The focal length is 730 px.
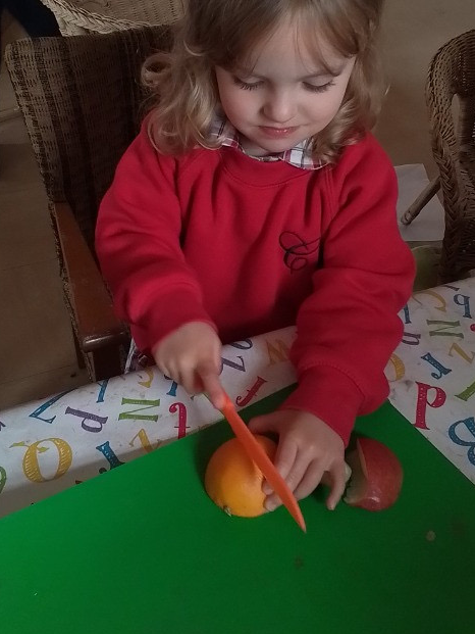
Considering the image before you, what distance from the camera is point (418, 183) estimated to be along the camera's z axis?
86.1 inches

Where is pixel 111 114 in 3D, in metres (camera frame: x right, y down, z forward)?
(-0.20, -0.32, 1.14)

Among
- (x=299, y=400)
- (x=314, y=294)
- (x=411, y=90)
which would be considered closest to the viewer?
(x=299, y=400)

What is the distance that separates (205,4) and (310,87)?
5.0 inches

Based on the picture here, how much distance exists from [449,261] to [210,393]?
0.92 m

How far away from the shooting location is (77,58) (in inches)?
42.6

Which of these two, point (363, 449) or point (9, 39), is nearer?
point (363, 449)

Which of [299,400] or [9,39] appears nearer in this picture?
[299,400]

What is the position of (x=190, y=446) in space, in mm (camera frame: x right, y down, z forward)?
(-40, 110, 633)

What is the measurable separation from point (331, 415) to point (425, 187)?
1627 mm

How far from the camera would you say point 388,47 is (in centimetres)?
287

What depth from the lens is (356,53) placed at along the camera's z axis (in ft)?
2.28

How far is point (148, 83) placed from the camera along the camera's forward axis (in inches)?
35.8

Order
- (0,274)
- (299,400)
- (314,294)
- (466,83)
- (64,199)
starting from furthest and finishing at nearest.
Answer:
(0,274) > (466,83) > (64,199) > (314,294) > (299,400)

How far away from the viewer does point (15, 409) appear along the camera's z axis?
0.65 meters

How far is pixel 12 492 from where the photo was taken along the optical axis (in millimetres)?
595

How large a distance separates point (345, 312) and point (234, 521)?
0.80 ft

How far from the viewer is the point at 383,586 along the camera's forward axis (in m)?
0.56

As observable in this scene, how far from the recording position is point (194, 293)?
0.75m

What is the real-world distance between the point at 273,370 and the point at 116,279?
0.20 m

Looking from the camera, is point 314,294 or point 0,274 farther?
point 0,274

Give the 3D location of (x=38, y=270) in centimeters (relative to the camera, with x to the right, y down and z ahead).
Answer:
(-52, -12, 190)

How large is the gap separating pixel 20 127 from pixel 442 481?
7.13 ft
